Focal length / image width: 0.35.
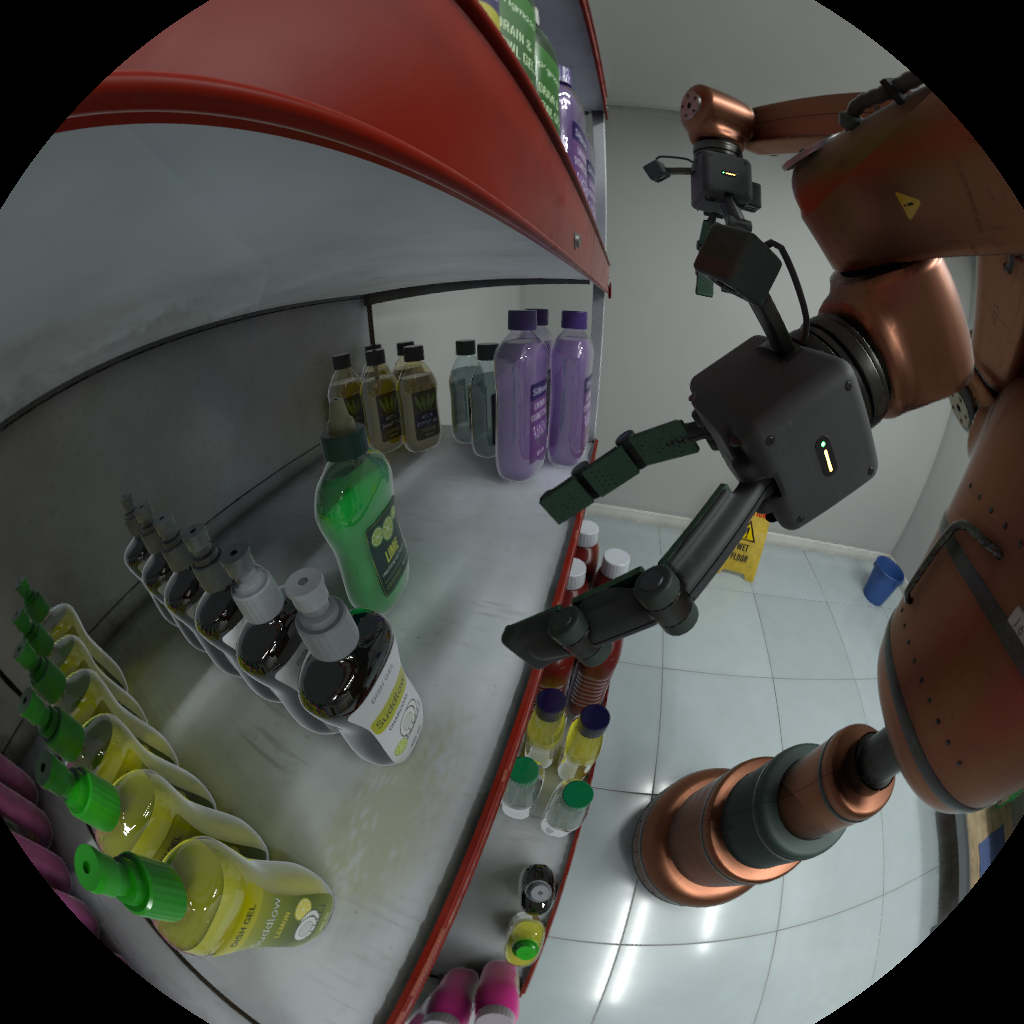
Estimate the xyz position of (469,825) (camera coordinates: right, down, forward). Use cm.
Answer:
(-2.8, 20.4, 16.9)

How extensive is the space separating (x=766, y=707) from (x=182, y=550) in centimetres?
190.8

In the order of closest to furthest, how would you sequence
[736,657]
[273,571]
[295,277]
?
[295,277]
[273,571]
[736,657]

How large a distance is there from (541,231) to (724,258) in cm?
6.6

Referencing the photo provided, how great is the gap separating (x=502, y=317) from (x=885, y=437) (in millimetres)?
2604

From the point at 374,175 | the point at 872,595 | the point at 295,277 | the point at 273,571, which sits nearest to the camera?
the point at 374,175

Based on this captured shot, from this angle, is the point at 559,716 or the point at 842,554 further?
the point at 842,554

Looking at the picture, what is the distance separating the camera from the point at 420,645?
0.297 m

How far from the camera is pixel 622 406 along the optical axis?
2.008 meters

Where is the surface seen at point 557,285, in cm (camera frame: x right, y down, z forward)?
(25.5, -127.1, 172.5)

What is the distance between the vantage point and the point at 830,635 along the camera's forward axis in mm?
1409

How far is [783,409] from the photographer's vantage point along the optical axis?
100 mm

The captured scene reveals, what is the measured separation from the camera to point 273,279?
0.190 meters

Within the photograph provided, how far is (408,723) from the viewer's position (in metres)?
0.199

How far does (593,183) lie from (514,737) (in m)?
0.622

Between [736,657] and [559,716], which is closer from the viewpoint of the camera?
[559,716]

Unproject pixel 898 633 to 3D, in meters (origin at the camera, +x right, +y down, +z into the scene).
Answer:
(0.511, 0.161, 0.252)

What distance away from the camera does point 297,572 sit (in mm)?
136

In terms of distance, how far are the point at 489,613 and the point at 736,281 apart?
31.5 centimetres

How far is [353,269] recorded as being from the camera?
245mm

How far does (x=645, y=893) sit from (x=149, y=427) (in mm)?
1670

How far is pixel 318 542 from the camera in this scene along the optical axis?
0.419 meters

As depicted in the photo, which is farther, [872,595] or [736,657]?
[872,595]
